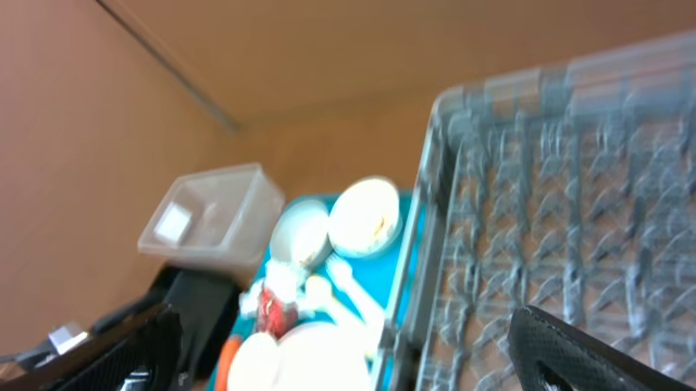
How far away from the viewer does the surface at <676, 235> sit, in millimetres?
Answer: 337 millimetres.
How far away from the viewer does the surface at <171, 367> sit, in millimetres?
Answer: 91 millimetres.
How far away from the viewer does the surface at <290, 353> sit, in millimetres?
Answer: 504 millimetres.
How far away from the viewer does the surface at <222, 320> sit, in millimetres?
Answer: 600 millimetres.
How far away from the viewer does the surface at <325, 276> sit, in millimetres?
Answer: 559 millimetres.
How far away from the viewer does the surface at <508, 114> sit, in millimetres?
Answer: 482 millimetres.
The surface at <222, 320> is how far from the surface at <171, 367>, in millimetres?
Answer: 562 millimetres.
